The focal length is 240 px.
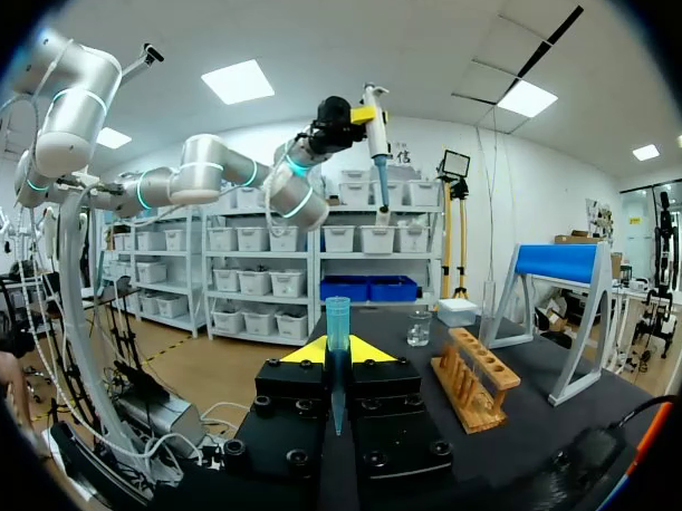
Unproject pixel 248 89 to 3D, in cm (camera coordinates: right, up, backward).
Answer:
(-94.2, 168.6, -182.6)

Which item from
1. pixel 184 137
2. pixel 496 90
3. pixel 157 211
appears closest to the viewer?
pixel 496 90

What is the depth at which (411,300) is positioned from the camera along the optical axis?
197.3 centimetres

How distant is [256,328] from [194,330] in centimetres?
80.0

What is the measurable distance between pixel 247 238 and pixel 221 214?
39.2 centimetres

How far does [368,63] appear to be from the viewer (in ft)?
5.12

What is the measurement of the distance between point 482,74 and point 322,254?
92.69 inches

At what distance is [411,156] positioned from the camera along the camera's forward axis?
2478 millimetres

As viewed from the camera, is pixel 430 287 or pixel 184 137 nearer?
pixel 430 287

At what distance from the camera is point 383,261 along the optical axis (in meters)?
2.57

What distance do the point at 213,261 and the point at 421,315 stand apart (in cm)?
272.9

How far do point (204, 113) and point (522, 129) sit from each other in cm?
416.6

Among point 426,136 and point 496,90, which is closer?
point 496,90

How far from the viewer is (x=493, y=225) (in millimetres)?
2439

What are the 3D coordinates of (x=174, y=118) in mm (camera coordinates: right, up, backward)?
(-2135, 1749, -2074)

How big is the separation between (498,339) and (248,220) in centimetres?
265.4

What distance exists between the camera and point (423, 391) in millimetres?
360

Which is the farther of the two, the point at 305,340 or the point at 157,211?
the point at 157,211

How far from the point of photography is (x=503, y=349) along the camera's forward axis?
0.46 metres

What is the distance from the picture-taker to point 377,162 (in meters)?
0.35

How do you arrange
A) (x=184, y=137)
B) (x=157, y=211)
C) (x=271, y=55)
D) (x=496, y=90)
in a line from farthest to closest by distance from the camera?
1. (x=184, y=137)
2. (x=157, y=211)
3. (x=496, y=90)
4. (x=271, y=55)

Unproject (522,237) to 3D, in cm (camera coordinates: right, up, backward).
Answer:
(237.8, 23.2, -239.9)

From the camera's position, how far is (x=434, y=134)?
2.45 metres
